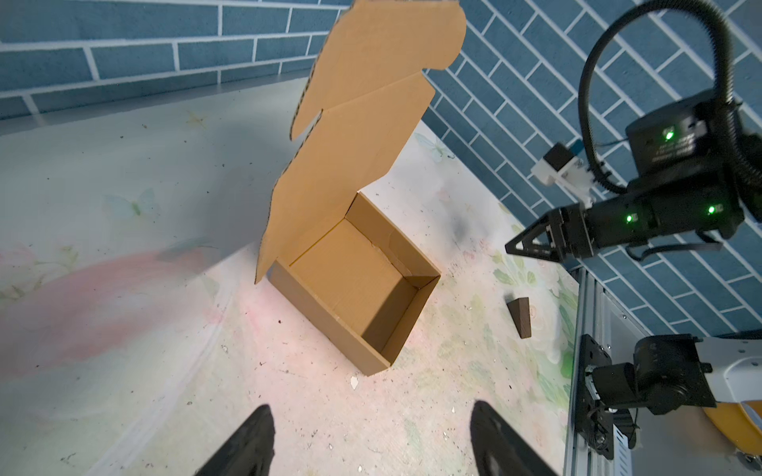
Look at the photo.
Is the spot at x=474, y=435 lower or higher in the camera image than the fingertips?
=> In the camera image, the spot at x=474, y=435 appears lower than the fingertips.
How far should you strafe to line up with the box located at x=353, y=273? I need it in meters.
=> From here, 0.025 meters left.
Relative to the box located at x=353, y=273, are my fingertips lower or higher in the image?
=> In the image, the fingertips appear lower than the box located at x=353, y=273.
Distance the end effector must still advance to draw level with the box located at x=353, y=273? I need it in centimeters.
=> 24.3 centimeters along the approach axis.
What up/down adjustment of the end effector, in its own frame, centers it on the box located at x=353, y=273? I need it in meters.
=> It's 0.093 meters down in the gripper's frame.
